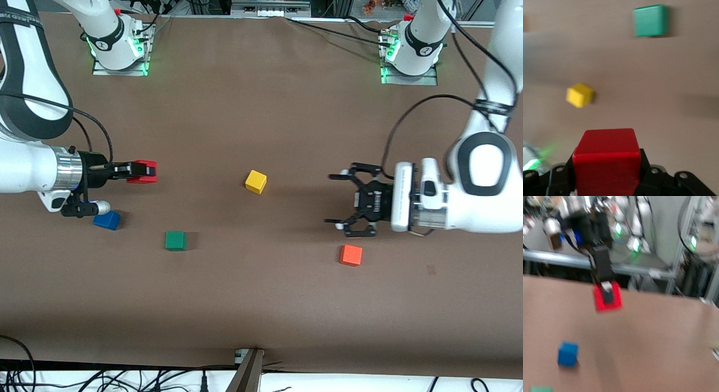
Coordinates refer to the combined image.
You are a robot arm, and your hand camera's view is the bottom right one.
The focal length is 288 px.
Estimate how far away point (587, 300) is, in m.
1.335
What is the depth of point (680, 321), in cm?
130.6
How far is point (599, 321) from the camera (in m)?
1.151
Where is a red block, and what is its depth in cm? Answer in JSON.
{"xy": [616, 302], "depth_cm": 64.8}
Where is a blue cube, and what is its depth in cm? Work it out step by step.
Location: (566, 353)
Edges: (566, 366), (568, 342)
Span in pixels = sqrt((568 - 566)^2 + (366 - 342)^2) = 24 px
Real span ≈ 7.1 cm
Depth = focal length * real span / span in pixels = 288 * 7.1 / 24 = 85.2 cm
